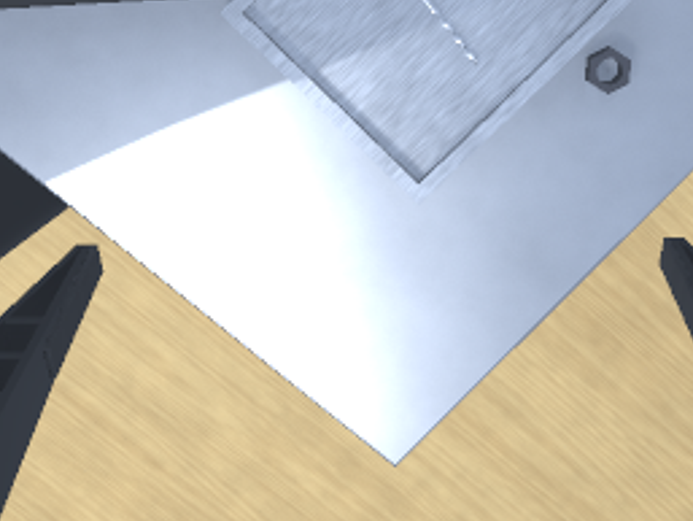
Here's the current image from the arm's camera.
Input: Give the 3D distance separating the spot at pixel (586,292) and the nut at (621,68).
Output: 0.746 meters
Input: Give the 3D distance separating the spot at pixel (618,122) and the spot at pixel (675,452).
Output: 0.887 meters
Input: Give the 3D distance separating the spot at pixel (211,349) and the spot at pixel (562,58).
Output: 0.844 meters
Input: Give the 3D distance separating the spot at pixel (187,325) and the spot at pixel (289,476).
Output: 0.253 meters
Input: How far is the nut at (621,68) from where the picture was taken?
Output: 0.402 meters
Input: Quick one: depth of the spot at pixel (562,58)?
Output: 0.399 meters
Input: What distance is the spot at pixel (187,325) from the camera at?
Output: 1.160 meters
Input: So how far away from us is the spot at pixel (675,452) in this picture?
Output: 1.183 meters
